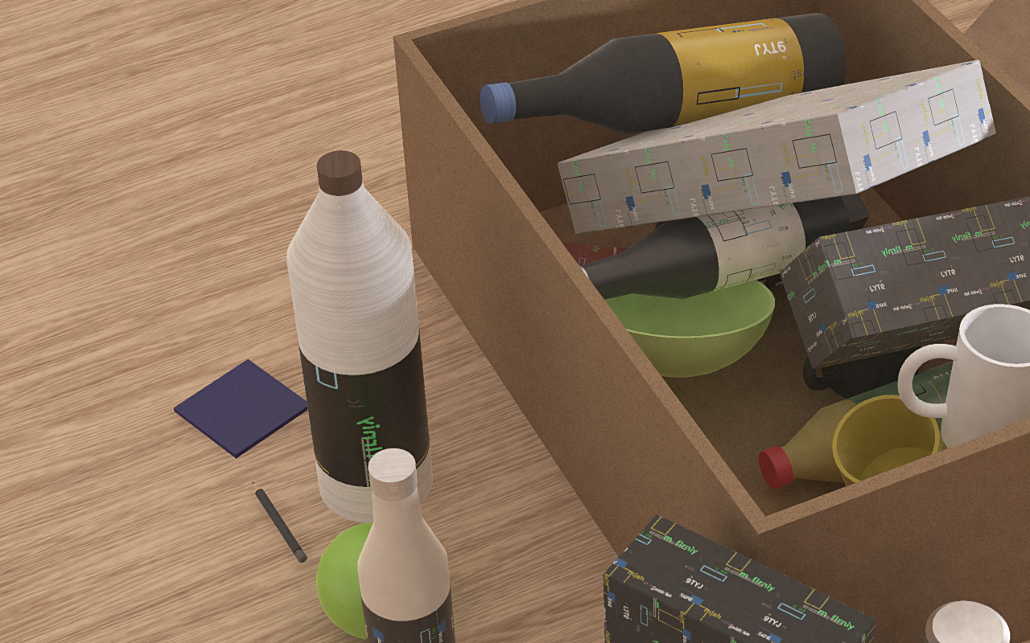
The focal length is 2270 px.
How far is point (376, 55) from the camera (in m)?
2.171
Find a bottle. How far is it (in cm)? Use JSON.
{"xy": [357, 337], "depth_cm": 159.0}
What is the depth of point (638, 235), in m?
1.952
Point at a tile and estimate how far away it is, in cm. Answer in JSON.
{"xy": [241, 408], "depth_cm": 181.0}
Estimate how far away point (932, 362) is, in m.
1.819
